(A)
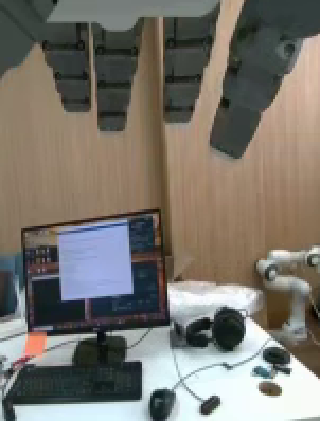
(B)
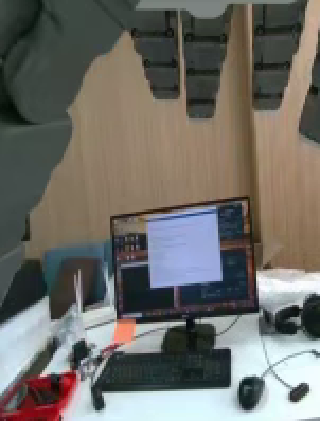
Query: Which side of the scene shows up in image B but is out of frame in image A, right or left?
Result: Left.
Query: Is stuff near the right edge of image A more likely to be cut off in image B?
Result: Yes.
